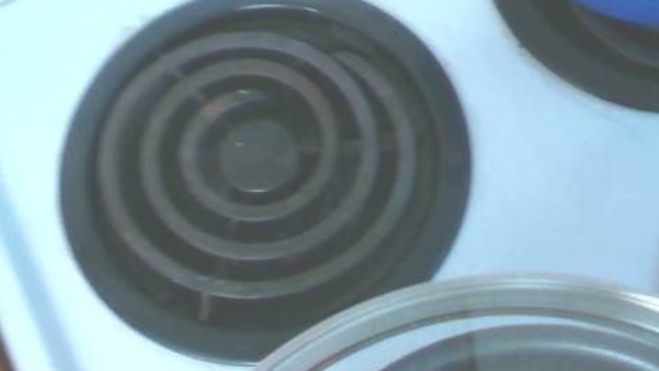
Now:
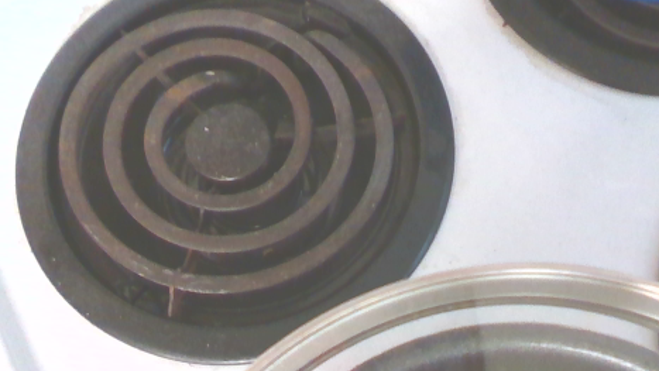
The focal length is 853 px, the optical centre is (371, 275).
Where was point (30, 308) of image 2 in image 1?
[71, 312]
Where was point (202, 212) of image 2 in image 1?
[233, 222]
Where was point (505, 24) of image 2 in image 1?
[521, 46]
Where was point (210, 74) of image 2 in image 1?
[243, 92]
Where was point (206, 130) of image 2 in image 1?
[238, 145]
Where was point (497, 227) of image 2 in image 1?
[512, 237]
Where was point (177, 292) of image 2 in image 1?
[209, 297]
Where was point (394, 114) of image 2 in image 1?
[415, 130]
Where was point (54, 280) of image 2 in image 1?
[94, 285]
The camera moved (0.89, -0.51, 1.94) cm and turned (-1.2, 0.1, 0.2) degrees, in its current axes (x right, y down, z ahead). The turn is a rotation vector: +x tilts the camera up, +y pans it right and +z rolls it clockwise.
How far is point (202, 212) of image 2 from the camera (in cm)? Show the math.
Match in image 1: (233, 222)
Lens distortion: small
Without the rotation = (233, 222) rotated by (1.2, -0.1, -0.2) degrees = (231, 205)
Shift in x = 231 - 202 = 29 px
Pixels from centre = 231 - 371 = -140 px
Depth = (focal length * move right - pixels from centre * move ahead) / shift = (853 * 0.89 - (-140) * 1.94) / 29 = (759.17 - (-271.6)) / 29 = 1030.77 / 29 = 35.5 cm
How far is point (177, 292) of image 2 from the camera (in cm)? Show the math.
Match in image 1: (209, 297)
Lens distortion: small
Without the rotation = (209, 297) rotated by (1.2, -0.1, -0.2) degrees = (208, 280)
Shift in x = 208 - 177 = 31 px
Pixels from centre = 208 - 371 = -163 px
Depth = (focal length * move right - pixels from centre * move ahead) / shift = (853 * 0.89 - (-163) * 1.94) / 31 = (759.17 - (-316.22)) / 31 = 1075.39 / 31 = 34.7 cm
